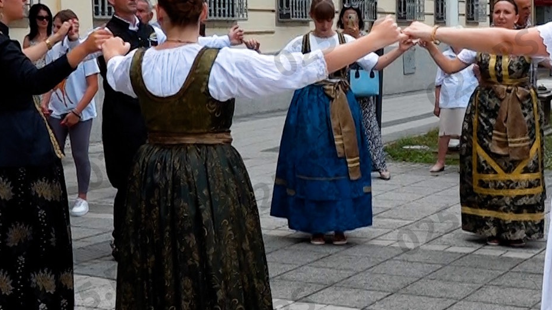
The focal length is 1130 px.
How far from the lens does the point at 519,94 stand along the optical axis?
7.94 m

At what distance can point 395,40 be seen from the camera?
3.99 metres

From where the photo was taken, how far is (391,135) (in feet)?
50.9

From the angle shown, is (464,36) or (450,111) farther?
(450,111)

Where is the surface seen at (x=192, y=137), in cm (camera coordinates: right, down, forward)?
(-29, -6, 401)

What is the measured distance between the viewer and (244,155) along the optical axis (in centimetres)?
1327

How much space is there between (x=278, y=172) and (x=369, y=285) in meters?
1.81

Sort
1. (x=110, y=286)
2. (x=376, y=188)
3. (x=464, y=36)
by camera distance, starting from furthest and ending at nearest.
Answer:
(x=376, y=188), (x=110, y=286), (x=464, y=36)

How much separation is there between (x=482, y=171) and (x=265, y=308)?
14.2 ft

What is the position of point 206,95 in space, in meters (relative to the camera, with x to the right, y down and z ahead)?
(-0.24, -0.21, 3.96)

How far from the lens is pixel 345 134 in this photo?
26.6 ft

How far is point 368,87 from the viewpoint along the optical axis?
10671 mm

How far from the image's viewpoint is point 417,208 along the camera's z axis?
974 centimetres

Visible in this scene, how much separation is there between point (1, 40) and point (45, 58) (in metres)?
5.98

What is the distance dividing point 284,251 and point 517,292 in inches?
77.0

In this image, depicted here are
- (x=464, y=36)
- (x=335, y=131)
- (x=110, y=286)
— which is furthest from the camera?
(x=335, y=131)

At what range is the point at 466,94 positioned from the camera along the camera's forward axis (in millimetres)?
11950

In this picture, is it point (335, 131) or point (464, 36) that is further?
point (335, 131)

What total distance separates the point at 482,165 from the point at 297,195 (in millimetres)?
1352

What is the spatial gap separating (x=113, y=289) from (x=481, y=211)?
2770 millimetres

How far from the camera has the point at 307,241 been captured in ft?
27.1

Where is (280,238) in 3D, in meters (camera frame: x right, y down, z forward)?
(0.03, 0.62, 8.41)

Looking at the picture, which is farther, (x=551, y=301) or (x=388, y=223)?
(x=388, y=223)
